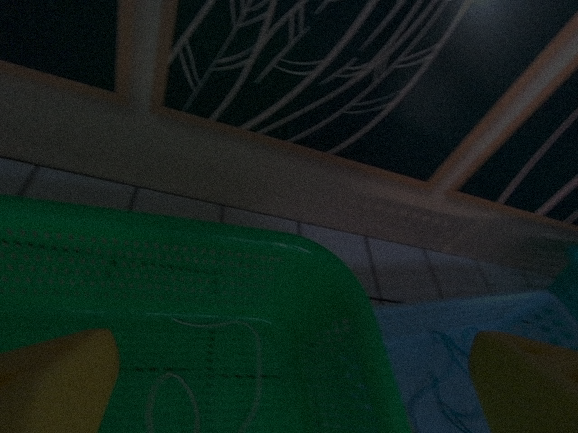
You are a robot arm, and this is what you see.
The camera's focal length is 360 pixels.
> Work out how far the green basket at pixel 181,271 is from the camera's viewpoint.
0.294 m.
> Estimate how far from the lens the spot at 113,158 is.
0.376 m.
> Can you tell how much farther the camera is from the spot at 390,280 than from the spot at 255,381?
0.150 m.
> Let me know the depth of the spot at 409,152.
0.392 m.
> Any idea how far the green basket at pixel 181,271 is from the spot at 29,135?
0.218 m.
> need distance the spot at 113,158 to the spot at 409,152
0.319 m.
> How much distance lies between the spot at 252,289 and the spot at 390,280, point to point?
0.212 m.
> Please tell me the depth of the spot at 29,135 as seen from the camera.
0.351 m.
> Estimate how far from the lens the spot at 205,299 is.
0.321 m.
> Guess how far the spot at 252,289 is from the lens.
0.325 m.
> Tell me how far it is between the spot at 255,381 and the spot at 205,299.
0.083 m.
